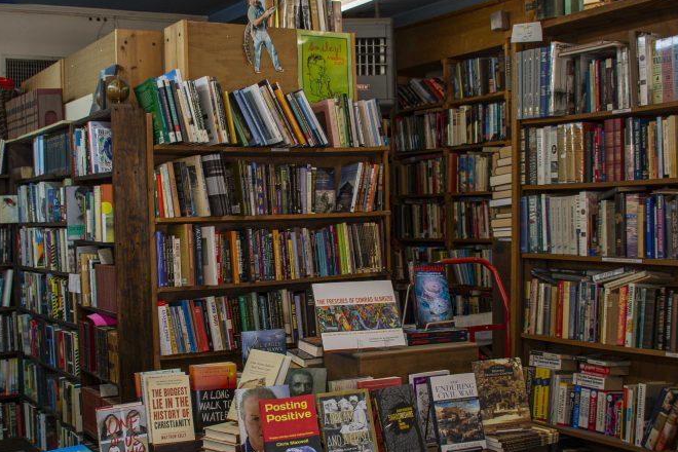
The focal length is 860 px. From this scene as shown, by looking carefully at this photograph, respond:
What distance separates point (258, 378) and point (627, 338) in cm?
180

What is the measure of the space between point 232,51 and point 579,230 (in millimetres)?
2004

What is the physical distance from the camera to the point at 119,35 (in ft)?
16.0

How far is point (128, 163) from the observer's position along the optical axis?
4.12m

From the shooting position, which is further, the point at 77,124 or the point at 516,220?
the point at 77,124

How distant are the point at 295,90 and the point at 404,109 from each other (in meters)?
3.31

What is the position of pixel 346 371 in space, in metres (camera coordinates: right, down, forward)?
(0.03, 0.51, 3.04)

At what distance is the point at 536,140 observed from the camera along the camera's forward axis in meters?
4.31

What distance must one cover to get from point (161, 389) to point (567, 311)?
6.86ft

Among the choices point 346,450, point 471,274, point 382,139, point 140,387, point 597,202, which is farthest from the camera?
point 471,274

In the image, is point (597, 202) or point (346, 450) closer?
point (346, 450)

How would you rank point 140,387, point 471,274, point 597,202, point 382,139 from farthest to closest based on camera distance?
point 471,274, point 382,139, point 597,202, point 140,387

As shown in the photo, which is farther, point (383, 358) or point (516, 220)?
point (516, 220)

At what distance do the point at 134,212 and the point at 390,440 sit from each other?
77.1 inches

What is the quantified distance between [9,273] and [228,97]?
10.4 feet

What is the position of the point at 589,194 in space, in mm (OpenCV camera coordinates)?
(1169, -146, 4100)

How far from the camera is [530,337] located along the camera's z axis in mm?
4356

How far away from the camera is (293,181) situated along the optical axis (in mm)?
4623

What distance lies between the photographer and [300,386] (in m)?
2.89

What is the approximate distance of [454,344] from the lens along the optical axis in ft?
10.5

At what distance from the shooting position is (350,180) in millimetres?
4708

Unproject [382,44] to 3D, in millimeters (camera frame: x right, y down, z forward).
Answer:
(351, -1475, 7069)

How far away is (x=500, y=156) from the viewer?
21.6 ft
